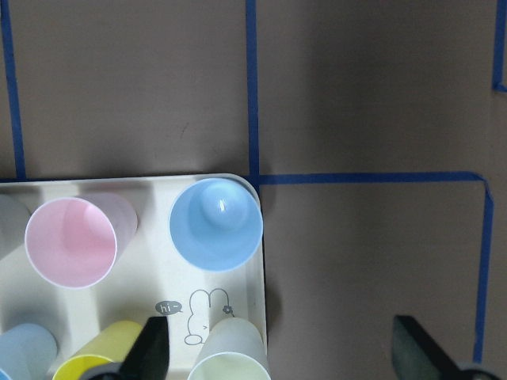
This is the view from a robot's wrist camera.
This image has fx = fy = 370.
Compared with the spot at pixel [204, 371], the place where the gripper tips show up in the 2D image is higher.
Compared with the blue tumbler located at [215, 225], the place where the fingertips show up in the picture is lower.
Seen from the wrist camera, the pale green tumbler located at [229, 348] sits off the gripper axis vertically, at 9.8 cm down.
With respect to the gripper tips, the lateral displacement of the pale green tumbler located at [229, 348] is 3.7 cm left.
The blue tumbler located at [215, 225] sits 22.7 cm from the gripper's fingertips.
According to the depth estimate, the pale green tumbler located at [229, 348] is 32.2 cm from the camera.
